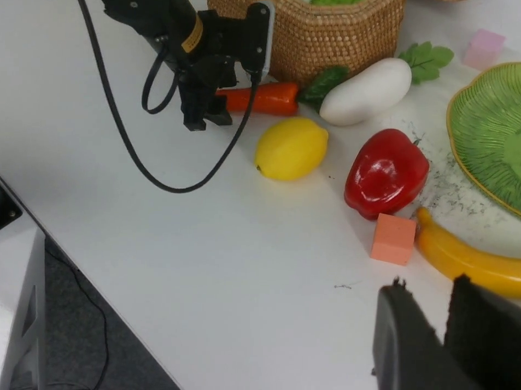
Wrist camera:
1. What's the range from the camera to the lemon?
Looks like 54.5 centimeters.
2. Tell me the width of the lemon in the real world.
The lemon: about 7.8 centimeters.
